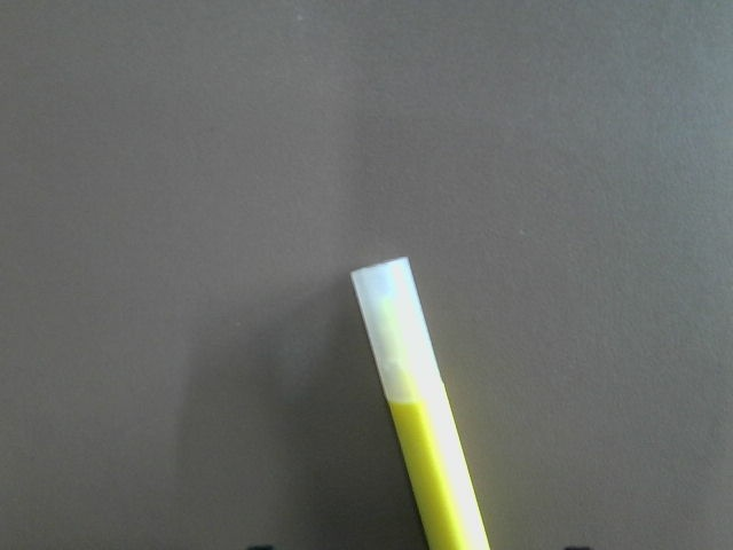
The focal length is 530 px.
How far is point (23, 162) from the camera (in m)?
0.144
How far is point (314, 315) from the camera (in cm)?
14.6
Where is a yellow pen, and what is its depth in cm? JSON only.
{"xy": [417, 401], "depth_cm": 13.3}
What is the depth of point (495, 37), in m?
0.142
